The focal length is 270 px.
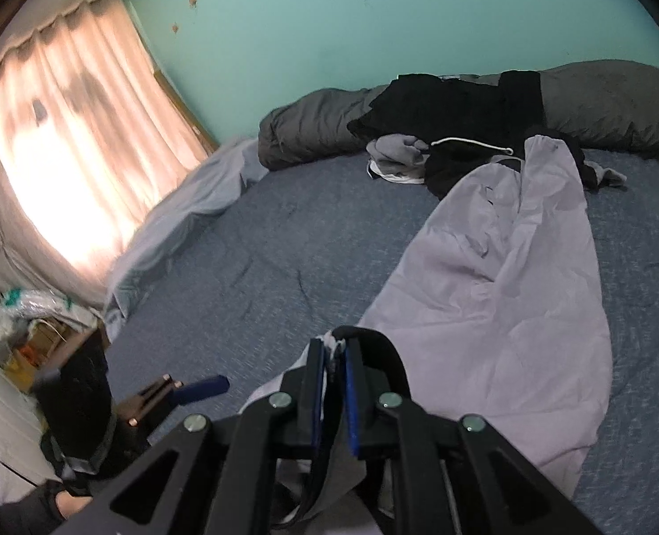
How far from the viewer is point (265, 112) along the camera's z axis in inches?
52.23

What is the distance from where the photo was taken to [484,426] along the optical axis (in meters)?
0.059

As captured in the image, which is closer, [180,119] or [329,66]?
[329,66]

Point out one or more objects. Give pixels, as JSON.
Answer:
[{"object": "lit curtain", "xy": [65, 151]}]

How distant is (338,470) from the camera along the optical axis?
4.23 inches

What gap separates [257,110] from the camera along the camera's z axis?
133.8 cm

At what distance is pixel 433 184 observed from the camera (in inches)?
21.82

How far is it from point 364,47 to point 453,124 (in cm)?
63.5

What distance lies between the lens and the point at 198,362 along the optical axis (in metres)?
0.491

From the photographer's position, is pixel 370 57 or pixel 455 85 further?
pixel 370 57

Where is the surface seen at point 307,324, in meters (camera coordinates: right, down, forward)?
(-0.036, 0.094, 0.440)

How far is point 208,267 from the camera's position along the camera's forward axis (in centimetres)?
78.5

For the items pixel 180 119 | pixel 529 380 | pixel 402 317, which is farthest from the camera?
pixel 180 119

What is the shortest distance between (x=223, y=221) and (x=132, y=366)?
0.640 m

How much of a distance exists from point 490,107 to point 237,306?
77.9cm

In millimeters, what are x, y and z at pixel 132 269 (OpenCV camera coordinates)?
(-732, 0, 826)

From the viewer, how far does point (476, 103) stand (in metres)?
0.523

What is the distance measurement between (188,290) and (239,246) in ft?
0.675
